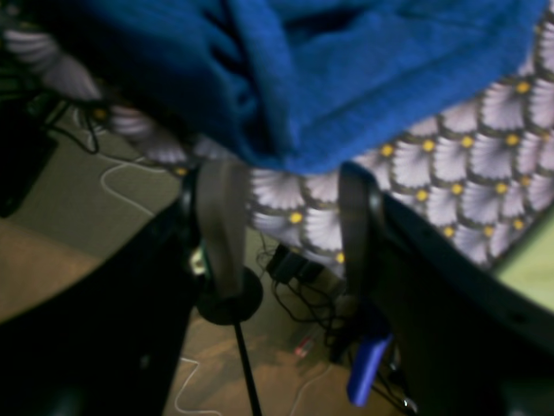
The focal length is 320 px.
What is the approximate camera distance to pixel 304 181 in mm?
157

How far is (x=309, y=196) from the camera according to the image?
16.1 centimetres

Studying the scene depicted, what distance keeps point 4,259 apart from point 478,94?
1.065 meters

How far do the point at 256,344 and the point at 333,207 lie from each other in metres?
1.079

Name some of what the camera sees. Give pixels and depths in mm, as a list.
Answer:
- blue fabric (324, 75): 134 mm

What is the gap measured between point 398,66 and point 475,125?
69 mm

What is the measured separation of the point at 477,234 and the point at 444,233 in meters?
0.026

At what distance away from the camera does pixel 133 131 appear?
5.25 inches

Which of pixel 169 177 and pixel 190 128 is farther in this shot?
pixel 169 177

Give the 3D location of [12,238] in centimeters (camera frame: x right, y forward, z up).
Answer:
(-66.8, 82.4, -7.8)

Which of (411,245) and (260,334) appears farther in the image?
(260,334)

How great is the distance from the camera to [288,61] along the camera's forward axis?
125mm

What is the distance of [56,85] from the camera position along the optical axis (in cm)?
12.2

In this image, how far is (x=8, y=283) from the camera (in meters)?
0.858

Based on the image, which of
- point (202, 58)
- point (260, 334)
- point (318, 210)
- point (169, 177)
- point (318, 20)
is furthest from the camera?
point (260, 334)

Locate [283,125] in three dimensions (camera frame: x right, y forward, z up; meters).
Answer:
(0.003, 0.126, 0.033)

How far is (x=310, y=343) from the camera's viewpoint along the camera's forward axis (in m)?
1.184

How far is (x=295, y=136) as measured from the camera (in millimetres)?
130
